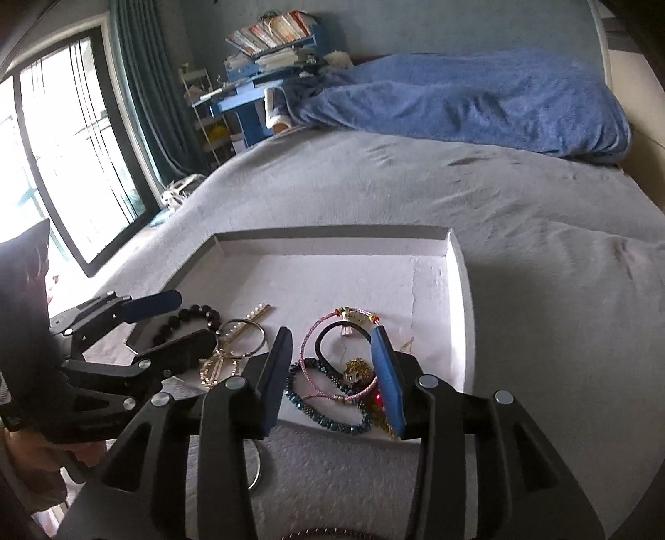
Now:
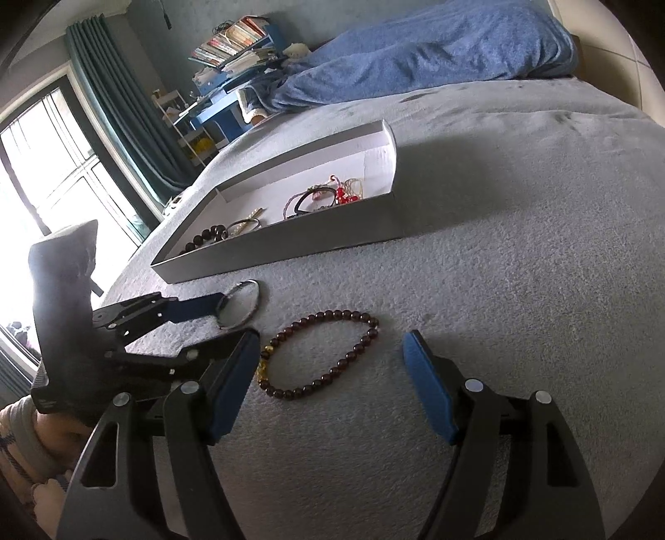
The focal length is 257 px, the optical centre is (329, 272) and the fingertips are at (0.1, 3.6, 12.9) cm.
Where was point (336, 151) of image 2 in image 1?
[377, 245]
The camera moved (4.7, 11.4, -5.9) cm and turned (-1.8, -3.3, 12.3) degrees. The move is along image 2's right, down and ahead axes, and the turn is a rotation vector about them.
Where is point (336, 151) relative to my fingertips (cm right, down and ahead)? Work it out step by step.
Same point in image 1: (377, 245)
Lens distortion: too large to triangulate
Depth by eye: about 31.1 cm
Right of the camera: about 0.9 cm
Down from the camera: about -16.0 cm
Offset = (right, down, depth) - fingertips = (0.9, -16.0, 31.1) - (0.1, 3.6, 12.9) = (0.8, -19.6, 18.2) cm
Is that point where the fingertips would close? no
